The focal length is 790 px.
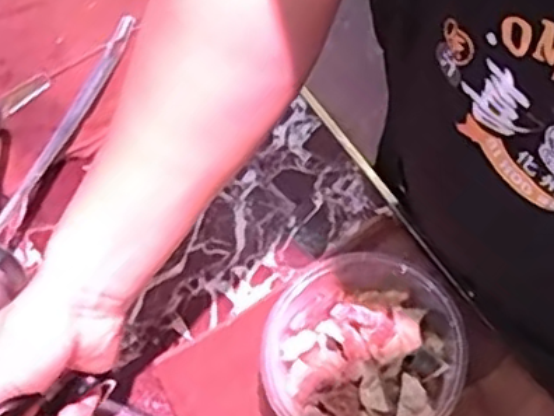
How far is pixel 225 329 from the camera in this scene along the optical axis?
0.630 meters

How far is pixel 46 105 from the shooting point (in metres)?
0.745

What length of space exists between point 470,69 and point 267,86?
0.501 ft

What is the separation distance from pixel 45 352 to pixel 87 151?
268 mm

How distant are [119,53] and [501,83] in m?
0.500

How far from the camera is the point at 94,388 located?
542 mm

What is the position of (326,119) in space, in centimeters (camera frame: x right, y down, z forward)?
(4.6, -8.1, 71.6)

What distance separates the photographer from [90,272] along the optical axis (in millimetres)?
484

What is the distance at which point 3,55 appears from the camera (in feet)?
2.576

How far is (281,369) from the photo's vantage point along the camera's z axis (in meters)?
0.563

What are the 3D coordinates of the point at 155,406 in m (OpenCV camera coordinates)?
(-0.090, 0.149, 0.618)

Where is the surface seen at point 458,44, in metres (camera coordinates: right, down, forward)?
(0.078, -0.070, 0.330)

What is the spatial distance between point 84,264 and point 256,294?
7.59 inches

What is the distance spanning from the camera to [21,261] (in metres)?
0.682

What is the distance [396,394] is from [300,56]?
244 mm

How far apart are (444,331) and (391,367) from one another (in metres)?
0.046

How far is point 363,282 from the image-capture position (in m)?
0.593

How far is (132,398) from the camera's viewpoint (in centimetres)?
62.4
